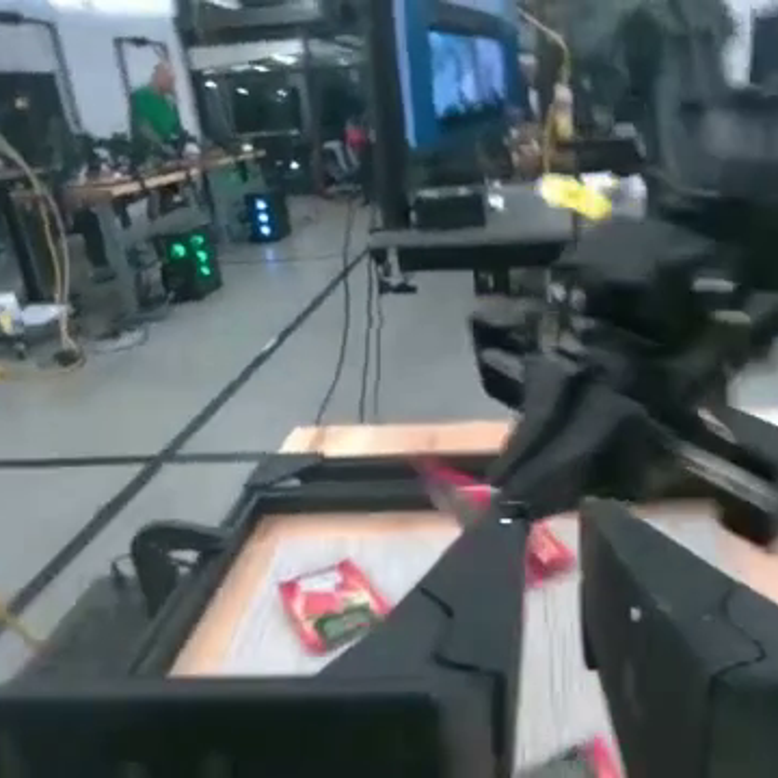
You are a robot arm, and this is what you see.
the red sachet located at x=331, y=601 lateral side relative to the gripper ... Left.
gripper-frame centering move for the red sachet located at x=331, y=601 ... 11.8 cm left, then 25.5 cm down.
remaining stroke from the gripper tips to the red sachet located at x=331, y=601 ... 32.5 cm.
